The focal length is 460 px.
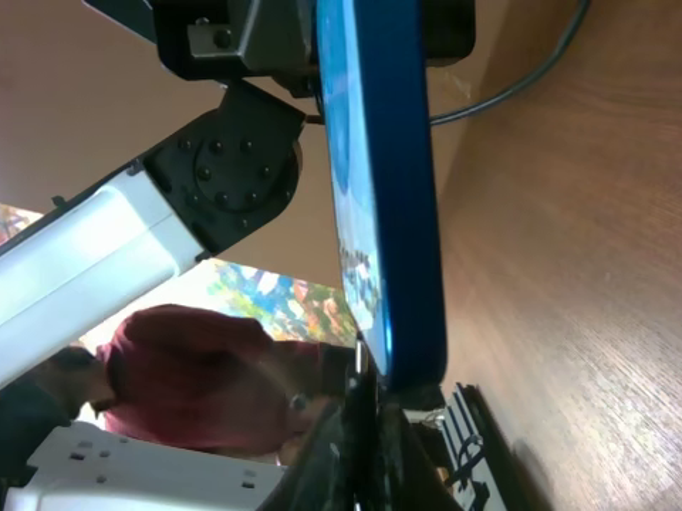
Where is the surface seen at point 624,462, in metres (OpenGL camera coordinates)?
(0.189, -0.138, -0.293)

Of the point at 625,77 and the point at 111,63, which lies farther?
the point at 111,63

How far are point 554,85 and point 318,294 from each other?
231.1cm

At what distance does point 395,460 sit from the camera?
0.221 ft

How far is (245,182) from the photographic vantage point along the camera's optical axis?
22.2 cm

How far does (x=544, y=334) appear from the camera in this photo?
41.5cm

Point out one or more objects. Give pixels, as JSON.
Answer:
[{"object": "blue glass", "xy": [382, 199]}]

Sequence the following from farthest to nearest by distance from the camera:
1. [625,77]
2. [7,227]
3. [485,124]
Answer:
[7,227], [485,124], [625,77]

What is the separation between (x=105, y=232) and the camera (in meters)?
0.235

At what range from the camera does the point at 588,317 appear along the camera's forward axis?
36.0 cm

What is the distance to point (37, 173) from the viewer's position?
2.596 feet

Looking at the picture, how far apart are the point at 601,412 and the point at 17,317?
1.224ft

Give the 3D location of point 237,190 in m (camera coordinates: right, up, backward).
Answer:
(-0.049, 0.031, -0.223)

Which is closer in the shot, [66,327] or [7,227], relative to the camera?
[66,327]

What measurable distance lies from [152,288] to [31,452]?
0.126 meters

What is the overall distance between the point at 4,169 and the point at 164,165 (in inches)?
29.19

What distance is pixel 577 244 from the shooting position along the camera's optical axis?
1.301 feet

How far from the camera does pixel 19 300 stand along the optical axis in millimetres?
245
